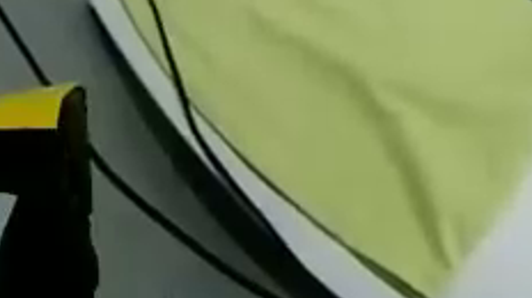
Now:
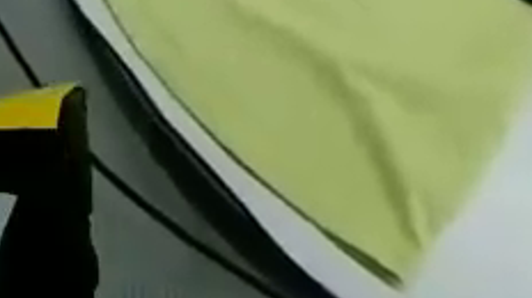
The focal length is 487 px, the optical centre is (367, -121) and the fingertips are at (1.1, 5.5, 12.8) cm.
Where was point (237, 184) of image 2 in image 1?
[265, 204]
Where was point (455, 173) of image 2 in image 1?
[486, 190]
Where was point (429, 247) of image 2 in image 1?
[459, 268]
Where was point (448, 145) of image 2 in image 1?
[478, 162]
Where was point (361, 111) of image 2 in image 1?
[391, 129]
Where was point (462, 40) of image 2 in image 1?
[492, 54]
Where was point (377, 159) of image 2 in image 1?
[407, 178]
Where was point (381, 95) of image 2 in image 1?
[411, 112]
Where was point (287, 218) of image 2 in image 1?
[316, 239]
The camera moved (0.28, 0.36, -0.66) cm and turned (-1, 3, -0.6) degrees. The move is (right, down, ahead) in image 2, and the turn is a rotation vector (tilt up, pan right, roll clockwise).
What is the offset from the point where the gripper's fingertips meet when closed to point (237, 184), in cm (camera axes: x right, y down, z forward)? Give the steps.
Match in image 1: (265, 204)
Lens distortion: too large to triangulate
Estimated depth ≈ 24.3 cm
Right of the camera ≈ -7.8 cm
Down from the camera ≈ 18.4 cm
From the fingertips = (right, down, depth) − fingertips = (-7.8, 18.4, 24.3) − (1.1, 5.5, 12.8) = (-8.9, 12.9, 11.5) cm
Between the fingers? no
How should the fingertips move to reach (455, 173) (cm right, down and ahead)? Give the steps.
Match in image 1: (486, 190)
Lens distortion: too large to triangulate
Estimated depth ≈ 25.0 cm
Right of the camera ≈ 5.3 cm
Down from the camera ≈ 17.7 cm
From the fingertips = (right, down, depth) − fingertips = (5.3, 17.7, 25.0) − (1.1, 5.5, 12.8) = (4.2, 12.2, 12.2) cm
Between the fingers? no
